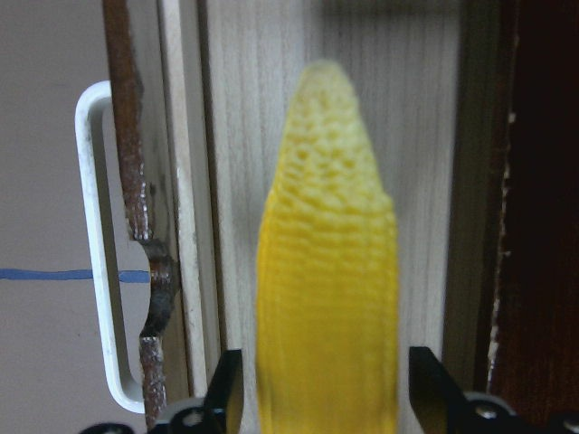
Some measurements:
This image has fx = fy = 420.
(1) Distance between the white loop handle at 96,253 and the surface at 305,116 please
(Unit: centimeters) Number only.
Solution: 12.1
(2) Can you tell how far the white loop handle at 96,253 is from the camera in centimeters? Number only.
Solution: 20.2
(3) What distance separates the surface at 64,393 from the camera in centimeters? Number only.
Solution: 37.7
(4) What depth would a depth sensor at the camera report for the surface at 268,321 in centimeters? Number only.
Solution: 16.0
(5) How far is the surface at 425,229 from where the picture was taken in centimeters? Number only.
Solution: 17.5
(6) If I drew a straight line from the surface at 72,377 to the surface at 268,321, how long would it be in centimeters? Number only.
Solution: 30.3
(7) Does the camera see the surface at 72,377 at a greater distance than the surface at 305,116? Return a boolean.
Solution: true
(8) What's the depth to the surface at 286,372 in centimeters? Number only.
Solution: 15.6
